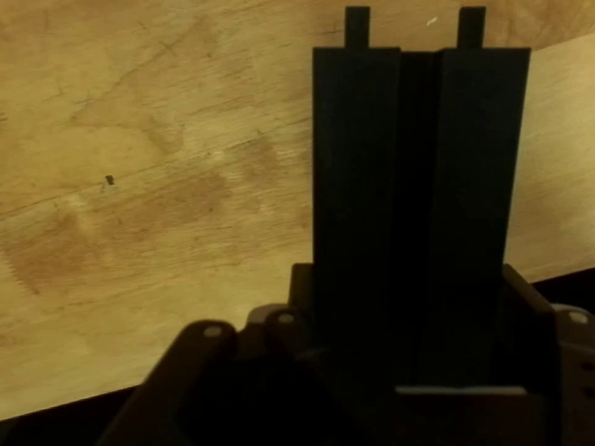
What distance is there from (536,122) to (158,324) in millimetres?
278

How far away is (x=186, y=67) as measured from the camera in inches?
10.15

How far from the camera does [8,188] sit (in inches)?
11.42

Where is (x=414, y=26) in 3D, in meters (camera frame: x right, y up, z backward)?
(0.063, 0.106, -0.243)

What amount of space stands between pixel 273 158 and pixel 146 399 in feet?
0.65

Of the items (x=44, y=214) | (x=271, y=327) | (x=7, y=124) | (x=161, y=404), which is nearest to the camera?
(x=161, y=404)

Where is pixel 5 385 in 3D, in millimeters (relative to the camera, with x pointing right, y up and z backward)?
(-218, -122, -349)

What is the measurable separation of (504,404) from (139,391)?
0.242 feet

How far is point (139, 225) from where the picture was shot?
0.969 ft

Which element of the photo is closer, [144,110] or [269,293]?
[144,110]

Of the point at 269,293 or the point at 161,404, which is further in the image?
the point at 269,293

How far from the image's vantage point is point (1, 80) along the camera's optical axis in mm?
266

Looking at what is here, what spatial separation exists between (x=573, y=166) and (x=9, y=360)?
40.7 centimetres

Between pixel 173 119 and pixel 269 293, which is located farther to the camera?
pixel 269 293

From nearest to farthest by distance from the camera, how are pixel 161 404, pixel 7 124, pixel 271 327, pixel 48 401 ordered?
pixel 161 404
pixel 271 327
pixel 7 124
pixel 48 401

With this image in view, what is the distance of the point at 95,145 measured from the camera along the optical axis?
27.7 cm

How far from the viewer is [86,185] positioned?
0.29 m

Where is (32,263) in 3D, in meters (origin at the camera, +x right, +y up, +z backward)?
(-0.175, -0.027, -0.309)

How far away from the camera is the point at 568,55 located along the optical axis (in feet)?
0.81

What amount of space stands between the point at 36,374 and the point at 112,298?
0.09 metres

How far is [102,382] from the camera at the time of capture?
0.34 m

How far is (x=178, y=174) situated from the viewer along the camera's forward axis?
0.923 ft

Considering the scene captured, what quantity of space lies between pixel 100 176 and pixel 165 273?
7.4 centimetres
